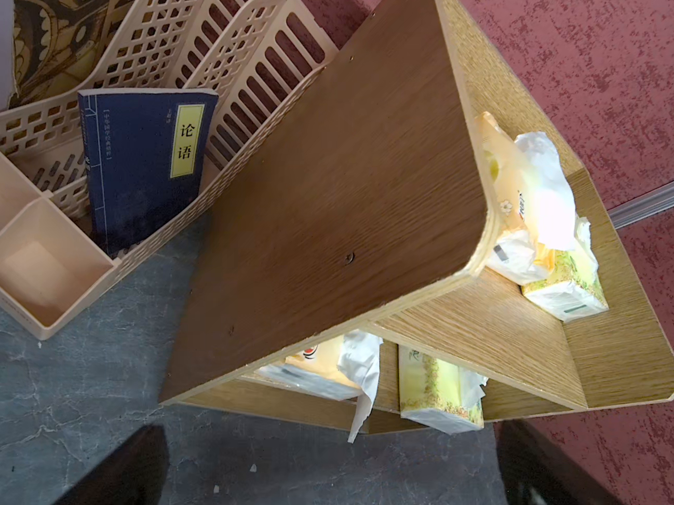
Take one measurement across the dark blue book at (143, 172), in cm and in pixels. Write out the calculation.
Actual size ≈ 12.8 cm
Opposite edges: (88, 172), (201, 172)
Apparent size = 201 - 88 = 113 px
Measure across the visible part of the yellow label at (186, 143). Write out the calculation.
Actual size ≈ 8.4 cm
Opposite edges: (182, 175), (191, 105)
Apparent size = sqrt((191 - 182)^2 + (175 - 105)^2) = 71 px
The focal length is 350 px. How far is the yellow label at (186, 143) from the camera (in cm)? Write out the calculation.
Distance = focal length * actual size / apparent size = 350 * 8.4 / 71 = 41.4 cm
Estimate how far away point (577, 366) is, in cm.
36.4
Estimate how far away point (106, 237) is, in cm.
39.4
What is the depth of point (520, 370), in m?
0.280
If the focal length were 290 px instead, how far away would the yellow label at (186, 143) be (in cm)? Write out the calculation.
Distance = focal length * actual size / apparent size = 290 * 8.4 / 71 = 34.3 cm
